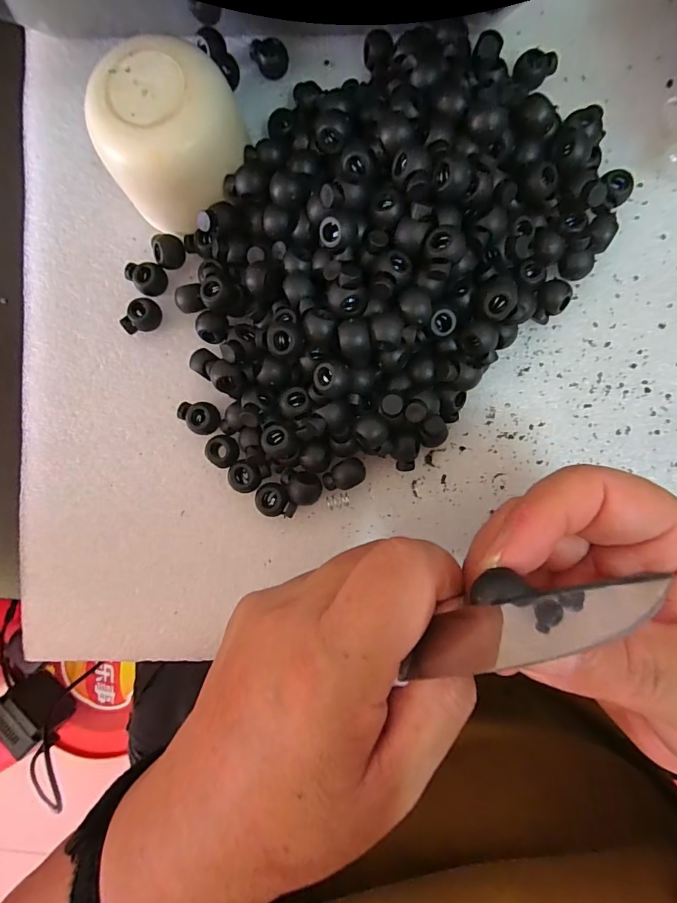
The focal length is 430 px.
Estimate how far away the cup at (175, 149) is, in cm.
19.6
